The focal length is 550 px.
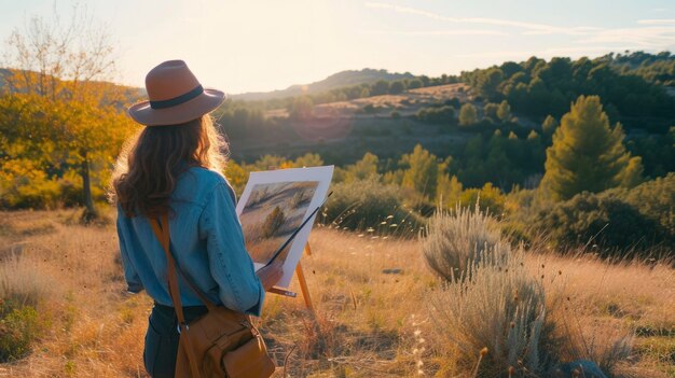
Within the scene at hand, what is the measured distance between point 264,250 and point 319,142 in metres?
66.2

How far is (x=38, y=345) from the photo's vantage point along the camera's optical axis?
474 centimetres

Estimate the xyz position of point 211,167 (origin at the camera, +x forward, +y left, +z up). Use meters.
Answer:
(2.05, 0.47, 0.08)

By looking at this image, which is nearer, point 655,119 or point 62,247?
point 62,247

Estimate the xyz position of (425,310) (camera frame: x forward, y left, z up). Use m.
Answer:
(4.70, -0.75, -1.04)

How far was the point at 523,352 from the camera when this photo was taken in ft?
11.7

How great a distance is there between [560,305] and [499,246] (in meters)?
1.18

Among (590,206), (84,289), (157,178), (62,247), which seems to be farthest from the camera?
(590,206)

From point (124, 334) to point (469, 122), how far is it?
237 ft

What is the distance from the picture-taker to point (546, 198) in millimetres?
32000

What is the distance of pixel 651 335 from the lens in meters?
4.45

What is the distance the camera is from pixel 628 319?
469 centimetres

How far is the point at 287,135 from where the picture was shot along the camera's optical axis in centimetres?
7350

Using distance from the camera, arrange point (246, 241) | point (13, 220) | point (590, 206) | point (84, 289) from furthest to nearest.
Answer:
1. point (13, 220)
2. point (590, 206)
3. point (84, 289)
4. point (246, 241)

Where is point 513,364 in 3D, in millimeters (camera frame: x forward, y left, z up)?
(3459, -1112, -1108)

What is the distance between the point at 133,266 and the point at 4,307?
166 inches

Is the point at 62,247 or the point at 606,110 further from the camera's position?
the point at 606,110

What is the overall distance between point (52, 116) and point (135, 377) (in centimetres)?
1137

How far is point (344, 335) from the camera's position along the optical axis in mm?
4578

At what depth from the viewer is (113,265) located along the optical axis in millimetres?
7895

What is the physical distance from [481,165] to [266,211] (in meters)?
51.9

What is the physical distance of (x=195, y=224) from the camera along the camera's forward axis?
188 cm

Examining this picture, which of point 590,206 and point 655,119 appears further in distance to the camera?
point 655,119
